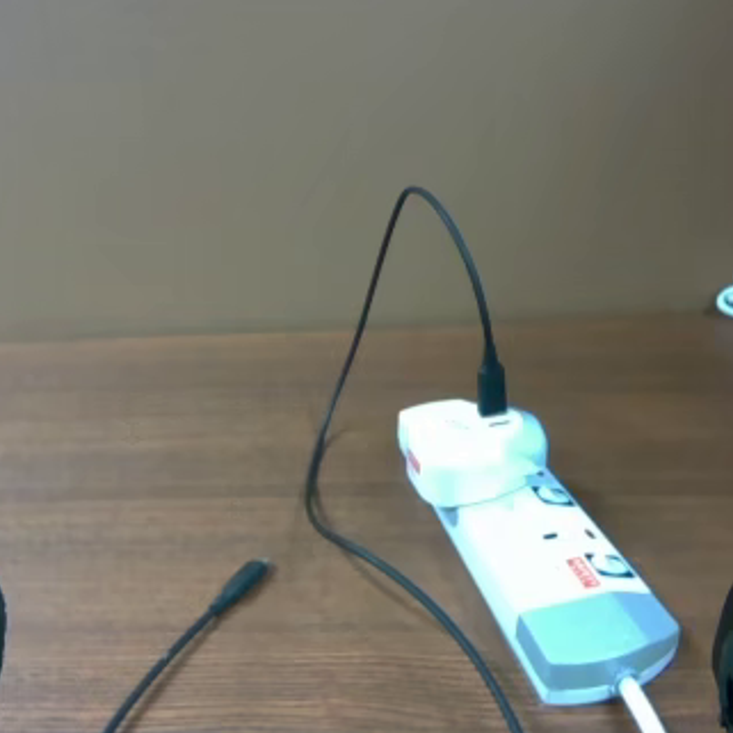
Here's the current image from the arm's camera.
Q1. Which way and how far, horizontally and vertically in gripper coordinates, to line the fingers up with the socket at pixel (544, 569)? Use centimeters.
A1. You'd move 8.0 cm to the right and 15.3 cm down.

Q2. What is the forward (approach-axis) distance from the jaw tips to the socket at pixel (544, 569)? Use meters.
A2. I'd say 0.183 m.

